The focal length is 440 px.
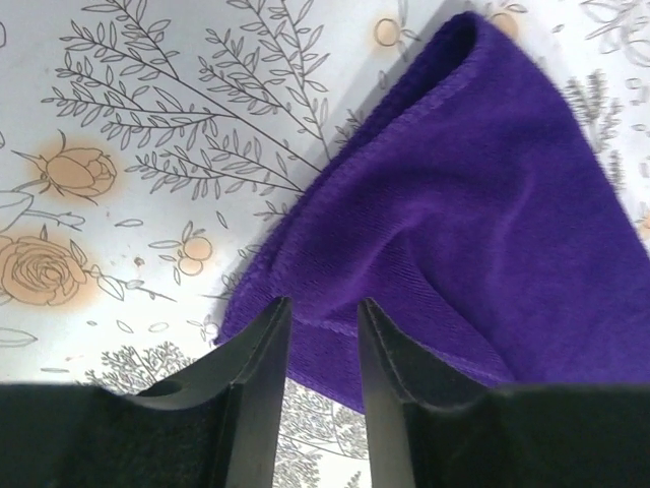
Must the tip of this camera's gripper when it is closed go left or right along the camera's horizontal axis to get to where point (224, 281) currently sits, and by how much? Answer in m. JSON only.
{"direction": "left", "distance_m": 0.038}

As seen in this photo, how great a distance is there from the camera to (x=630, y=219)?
20.1 centimetres

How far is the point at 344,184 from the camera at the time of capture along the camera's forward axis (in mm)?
151

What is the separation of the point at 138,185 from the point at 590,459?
0.463 ft

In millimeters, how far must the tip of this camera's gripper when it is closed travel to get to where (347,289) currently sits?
22

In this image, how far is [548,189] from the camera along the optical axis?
0.179 metres

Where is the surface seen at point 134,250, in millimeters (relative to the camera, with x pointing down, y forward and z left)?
(2, 152, 66)

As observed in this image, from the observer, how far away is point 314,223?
0.156m

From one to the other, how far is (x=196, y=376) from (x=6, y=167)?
0.322 ft

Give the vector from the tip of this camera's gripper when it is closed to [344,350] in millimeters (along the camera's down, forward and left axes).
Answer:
(25, 40, -9)

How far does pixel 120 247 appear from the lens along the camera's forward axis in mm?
150

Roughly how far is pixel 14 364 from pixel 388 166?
0.505ft

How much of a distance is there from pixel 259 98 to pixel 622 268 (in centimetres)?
19.6

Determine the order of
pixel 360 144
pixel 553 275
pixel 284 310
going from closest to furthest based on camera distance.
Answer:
pixel 284 310 < pixel 360 144 < pixel 553 275

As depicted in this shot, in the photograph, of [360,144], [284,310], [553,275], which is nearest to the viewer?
[284,310]

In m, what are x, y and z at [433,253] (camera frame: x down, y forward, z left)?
(0.004, 0.178, -0.044)

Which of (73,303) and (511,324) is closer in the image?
(73,303)

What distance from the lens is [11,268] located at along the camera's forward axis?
0.473ft

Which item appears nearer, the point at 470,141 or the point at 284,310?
the point at 284,310

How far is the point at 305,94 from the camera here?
5.62 inches

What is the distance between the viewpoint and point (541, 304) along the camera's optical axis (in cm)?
21.4

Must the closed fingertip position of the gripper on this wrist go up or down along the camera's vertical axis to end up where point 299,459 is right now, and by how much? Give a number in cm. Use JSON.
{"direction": "down", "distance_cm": 9.3}

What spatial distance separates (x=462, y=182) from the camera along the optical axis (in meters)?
0.164

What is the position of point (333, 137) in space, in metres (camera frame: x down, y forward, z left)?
(-0.037, 0.152, -0.003)

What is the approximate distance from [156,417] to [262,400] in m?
0.041

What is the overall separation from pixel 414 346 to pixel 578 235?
141mm

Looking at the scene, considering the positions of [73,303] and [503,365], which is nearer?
[73,303]
